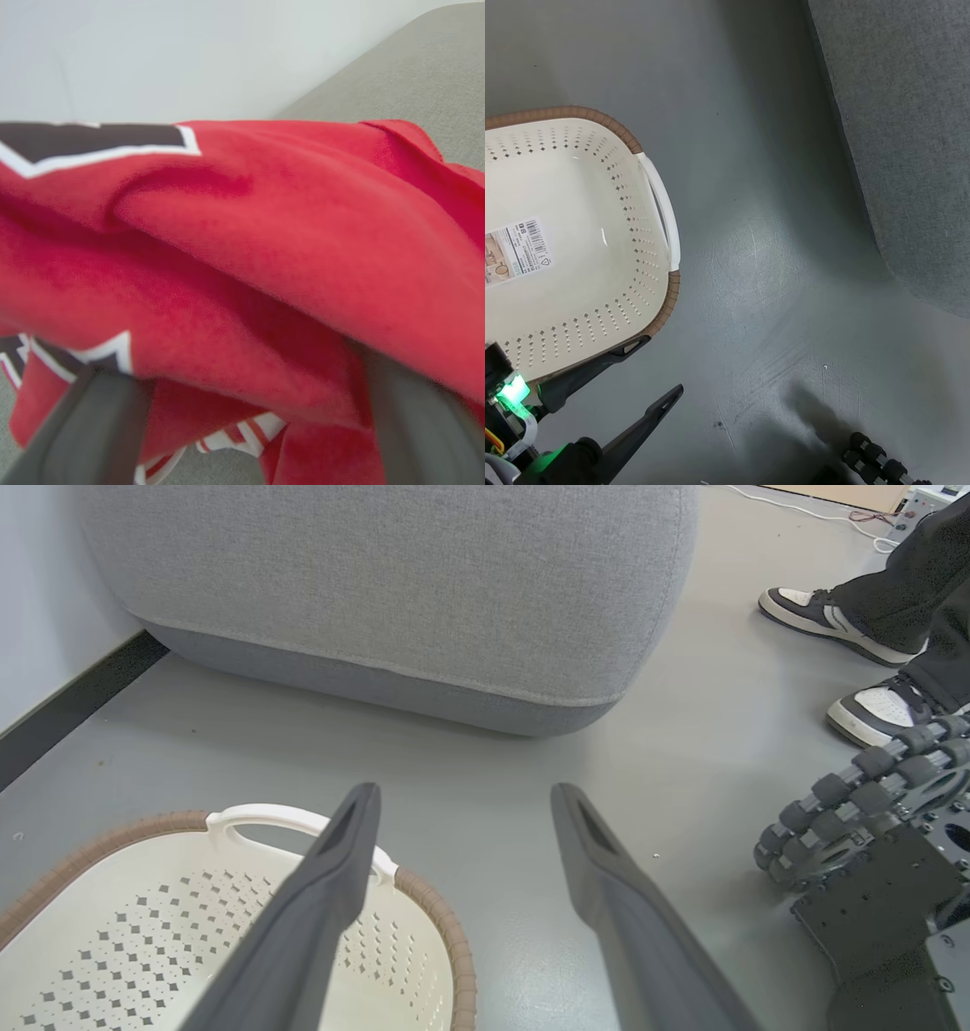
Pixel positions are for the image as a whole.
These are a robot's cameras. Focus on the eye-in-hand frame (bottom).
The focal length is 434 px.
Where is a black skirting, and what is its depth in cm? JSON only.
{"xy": [14, 739], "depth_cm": 39.9}
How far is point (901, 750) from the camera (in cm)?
29.2
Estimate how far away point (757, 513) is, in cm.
140.6
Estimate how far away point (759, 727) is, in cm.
57.1
